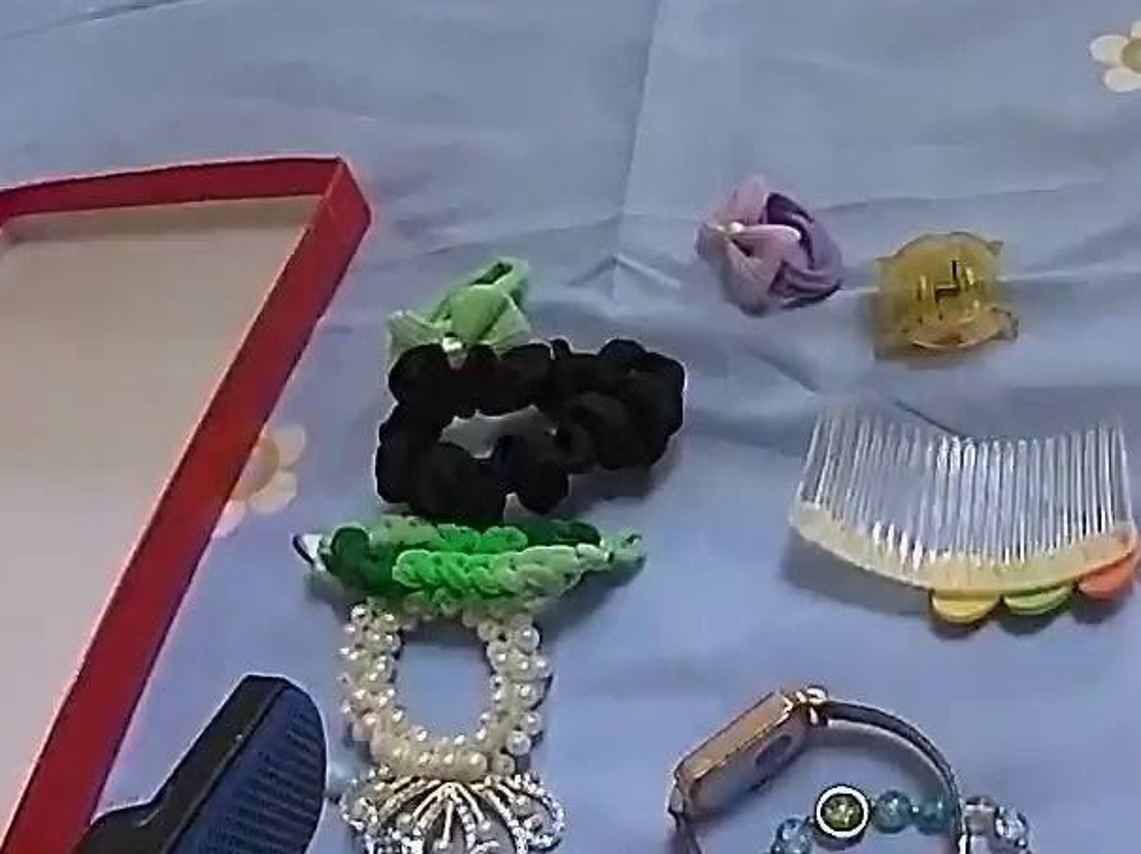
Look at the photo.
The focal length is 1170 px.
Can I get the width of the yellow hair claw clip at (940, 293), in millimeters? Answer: 35
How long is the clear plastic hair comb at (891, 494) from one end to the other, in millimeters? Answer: 85
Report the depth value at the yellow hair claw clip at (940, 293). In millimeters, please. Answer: 311
